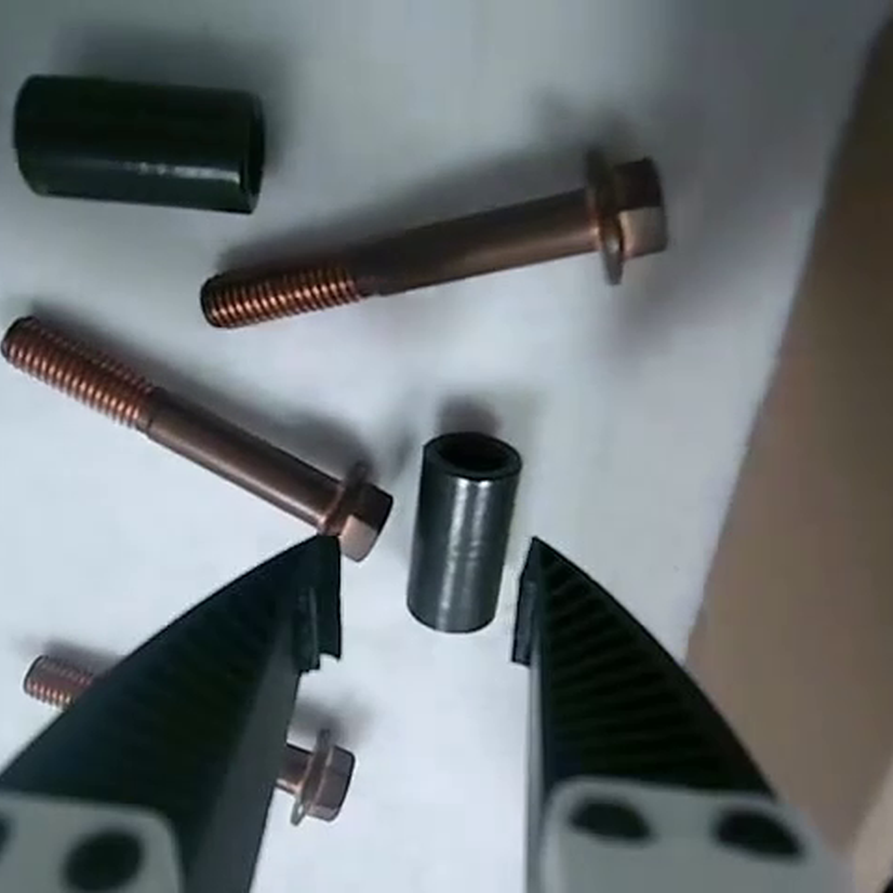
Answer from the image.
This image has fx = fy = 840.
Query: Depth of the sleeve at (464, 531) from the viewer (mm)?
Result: 144 mm
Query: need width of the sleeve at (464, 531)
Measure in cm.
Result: 1.7 cm
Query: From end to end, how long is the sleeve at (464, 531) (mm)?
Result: 37 mm
